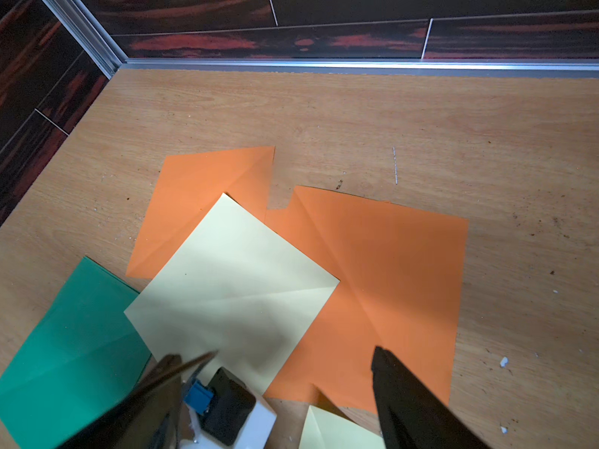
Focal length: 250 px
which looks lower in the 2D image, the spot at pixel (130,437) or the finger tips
the spot at pixel (130,437)
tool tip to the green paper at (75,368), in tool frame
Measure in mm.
240 millimetres left / 198 millimetres down / 136 millimetres forward
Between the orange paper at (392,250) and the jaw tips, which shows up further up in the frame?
the orange paper at (392,250)
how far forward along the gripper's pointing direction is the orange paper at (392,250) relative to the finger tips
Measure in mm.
~163 millimetres
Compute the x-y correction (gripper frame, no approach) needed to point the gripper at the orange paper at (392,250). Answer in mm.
126 millimetres right / 54 millimetres down
